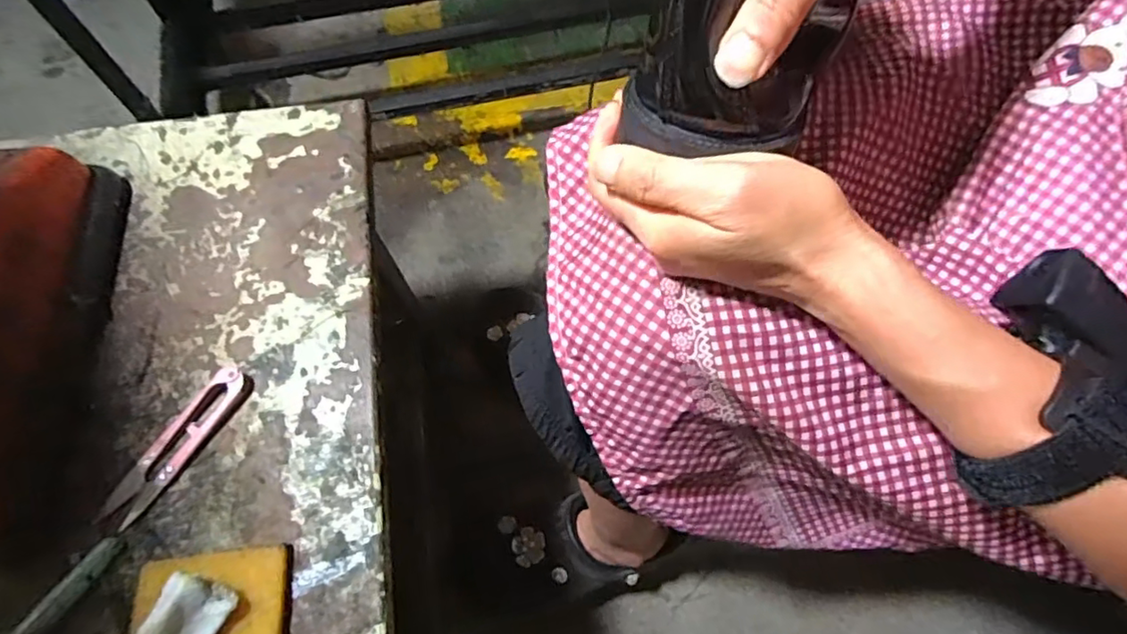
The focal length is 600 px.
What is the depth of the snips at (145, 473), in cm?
33.1
